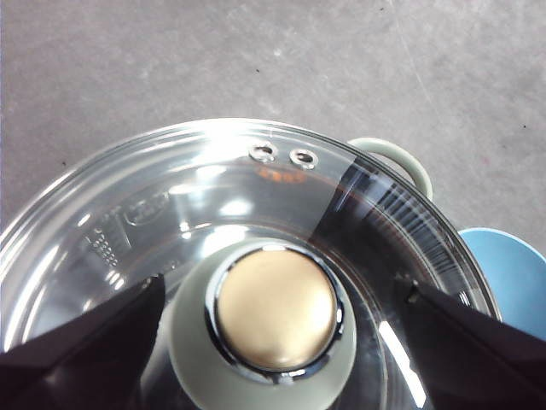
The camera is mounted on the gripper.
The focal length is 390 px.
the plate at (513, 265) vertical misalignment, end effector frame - 3.5 inches down
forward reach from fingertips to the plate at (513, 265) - 6.8 inches
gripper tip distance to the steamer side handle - 6.5 inches
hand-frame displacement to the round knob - 0.1 inches to the left, 0.3 inches down, 0.3 inches back
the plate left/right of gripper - Right
